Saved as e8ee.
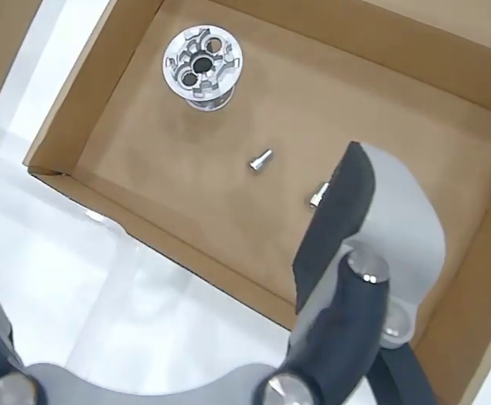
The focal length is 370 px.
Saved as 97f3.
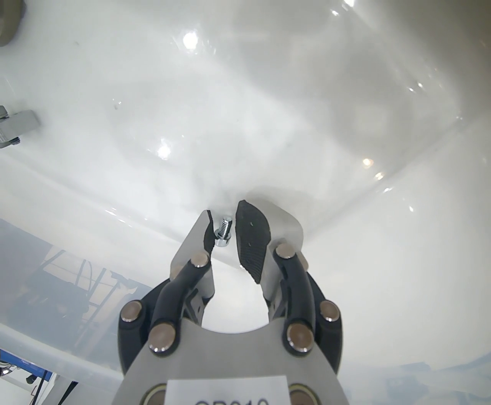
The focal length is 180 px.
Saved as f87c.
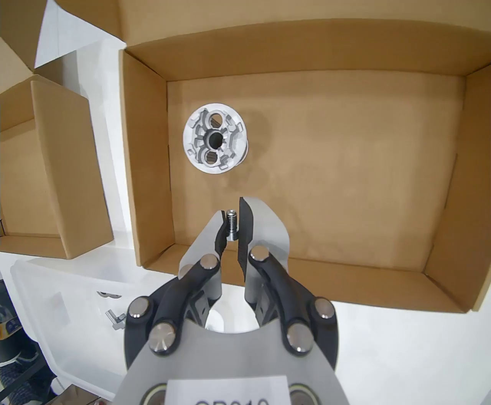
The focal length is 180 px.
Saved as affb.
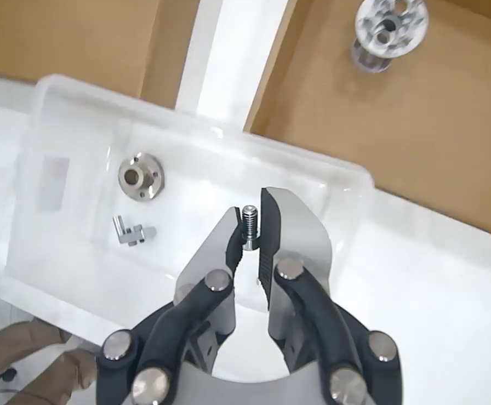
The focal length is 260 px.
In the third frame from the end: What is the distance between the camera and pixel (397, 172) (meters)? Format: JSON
{"estimate_m": 0.113}
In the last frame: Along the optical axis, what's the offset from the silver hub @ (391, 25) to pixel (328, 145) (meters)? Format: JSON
{"estimate_m": 0.075}
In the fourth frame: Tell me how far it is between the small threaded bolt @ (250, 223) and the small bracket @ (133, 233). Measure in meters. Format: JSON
{"estimate_m": 0.253}
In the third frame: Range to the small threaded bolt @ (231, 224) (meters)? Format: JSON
{"estimate_m": 0.116}
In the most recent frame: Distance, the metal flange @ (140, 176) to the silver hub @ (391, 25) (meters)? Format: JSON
{"estimate_m": 0.288}
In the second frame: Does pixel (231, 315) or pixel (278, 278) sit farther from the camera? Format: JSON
{"estimate": "pixel (231, 315)"}
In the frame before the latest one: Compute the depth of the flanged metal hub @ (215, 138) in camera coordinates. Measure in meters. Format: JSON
{"estimate_m": 0.166}
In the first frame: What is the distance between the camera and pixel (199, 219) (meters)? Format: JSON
{"estimate_m": 0.315}
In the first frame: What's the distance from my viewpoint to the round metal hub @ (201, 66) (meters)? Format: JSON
{"estimate_m": 0.260}
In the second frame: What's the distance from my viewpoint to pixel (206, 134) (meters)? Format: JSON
{"estimate_m": 0.103}
